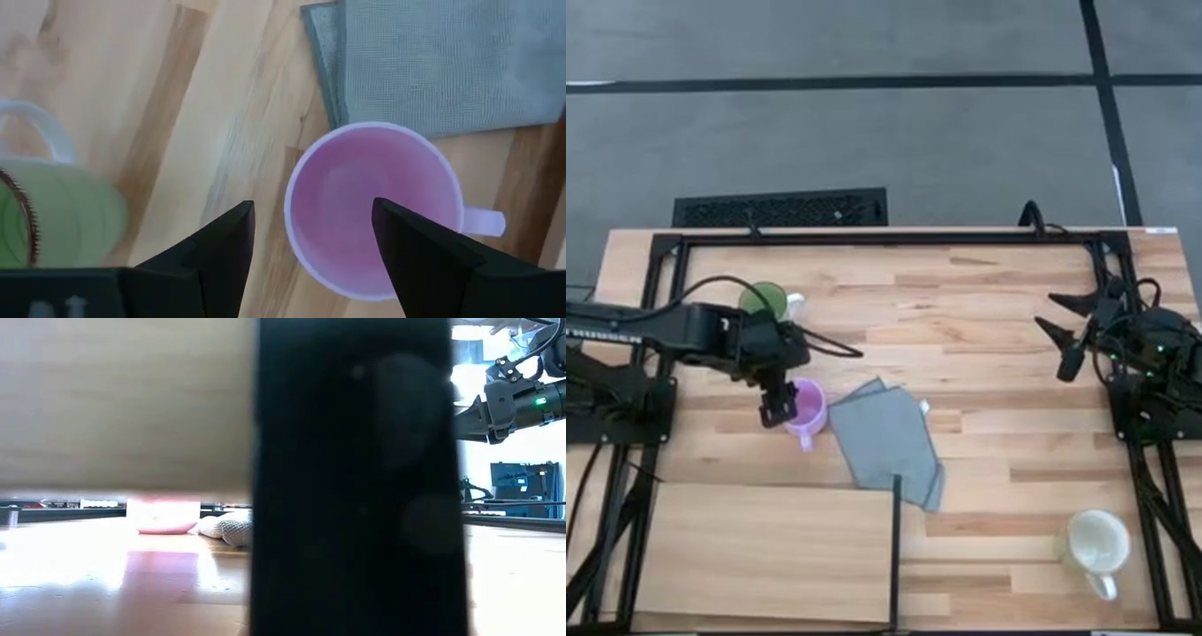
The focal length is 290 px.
The end effector reaches the green mug at <54, 225> with its fingertips after moving 0.120 metres left, 0.019 metres down and 0.019 metres forward.
